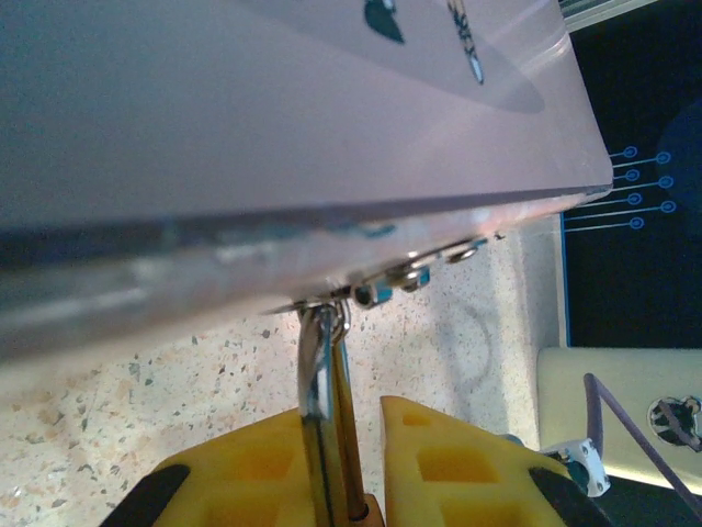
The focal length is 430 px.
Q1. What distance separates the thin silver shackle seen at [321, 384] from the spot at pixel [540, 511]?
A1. 3.2 cm

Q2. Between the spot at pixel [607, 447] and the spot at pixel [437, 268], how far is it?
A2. 28.2 cm or so.

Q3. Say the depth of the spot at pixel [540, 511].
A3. Close to 5.3 cm.

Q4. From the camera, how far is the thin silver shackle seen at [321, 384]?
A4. About 6.1 cm from the camera.

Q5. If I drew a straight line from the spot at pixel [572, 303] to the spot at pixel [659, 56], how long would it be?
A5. My estimate is 39.3 cm.

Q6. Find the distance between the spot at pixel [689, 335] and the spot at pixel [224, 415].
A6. Roughly 64.4 cm.

